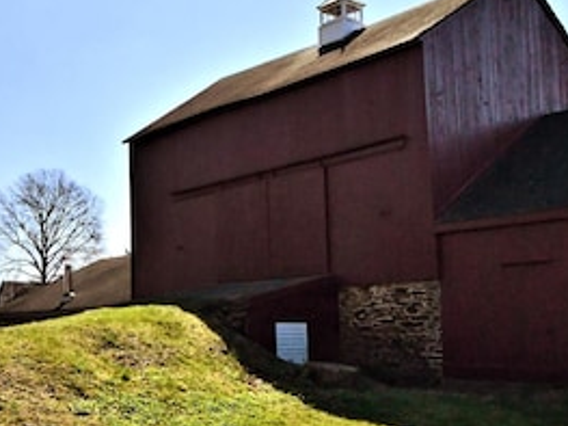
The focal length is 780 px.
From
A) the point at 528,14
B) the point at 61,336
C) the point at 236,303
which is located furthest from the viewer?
the point at 528,14

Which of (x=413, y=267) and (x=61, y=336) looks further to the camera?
(x=413, y=267)

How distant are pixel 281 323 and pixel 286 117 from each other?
605 centimetres

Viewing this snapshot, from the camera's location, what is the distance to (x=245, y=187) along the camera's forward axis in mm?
22616

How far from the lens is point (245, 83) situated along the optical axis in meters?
25.4

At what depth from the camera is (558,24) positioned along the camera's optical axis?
21968 mm

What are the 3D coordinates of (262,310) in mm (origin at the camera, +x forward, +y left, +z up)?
(18314, 530, -2313)

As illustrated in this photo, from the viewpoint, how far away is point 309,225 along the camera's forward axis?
813 inches

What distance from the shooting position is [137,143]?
2663 centimetres

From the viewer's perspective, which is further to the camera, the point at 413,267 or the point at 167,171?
the point at 167,171

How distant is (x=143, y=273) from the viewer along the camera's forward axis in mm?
26104

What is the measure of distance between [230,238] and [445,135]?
7352 millimetres

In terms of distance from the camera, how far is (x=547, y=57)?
71.2 ft

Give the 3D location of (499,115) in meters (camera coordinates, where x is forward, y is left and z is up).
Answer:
(20.02, -5.31, 2.38)

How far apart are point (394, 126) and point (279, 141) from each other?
3937 mm

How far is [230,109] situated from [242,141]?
1.15 m

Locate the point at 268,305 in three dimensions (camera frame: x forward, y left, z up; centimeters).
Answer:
(1844, 38, -222)

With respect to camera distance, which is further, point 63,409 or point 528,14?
point 528,14

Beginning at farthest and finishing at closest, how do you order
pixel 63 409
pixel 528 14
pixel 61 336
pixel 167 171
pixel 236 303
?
pixel 167 171 > pixel 528 14 > pixel 236 303 > pixel 61 336 > pixel 63 409

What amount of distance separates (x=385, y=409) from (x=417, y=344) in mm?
5205

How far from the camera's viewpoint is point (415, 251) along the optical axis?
18226mm

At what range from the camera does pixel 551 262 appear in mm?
16143

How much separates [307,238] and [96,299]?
56.2 ft
